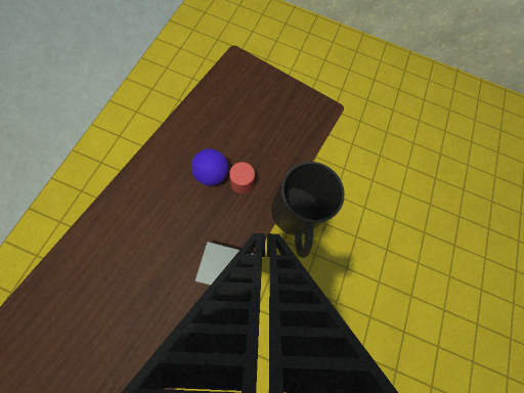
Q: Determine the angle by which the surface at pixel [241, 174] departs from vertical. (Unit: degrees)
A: 90 degrees
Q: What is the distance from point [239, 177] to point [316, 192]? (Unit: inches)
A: 4.6 inches
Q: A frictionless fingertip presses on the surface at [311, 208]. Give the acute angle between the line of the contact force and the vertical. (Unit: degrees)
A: 1 degree
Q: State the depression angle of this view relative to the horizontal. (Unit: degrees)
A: 72 degrees
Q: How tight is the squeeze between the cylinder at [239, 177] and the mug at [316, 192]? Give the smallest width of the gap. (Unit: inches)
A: 1.5 inches
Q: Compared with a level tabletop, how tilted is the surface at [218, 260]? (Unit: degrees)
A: 0 degrees
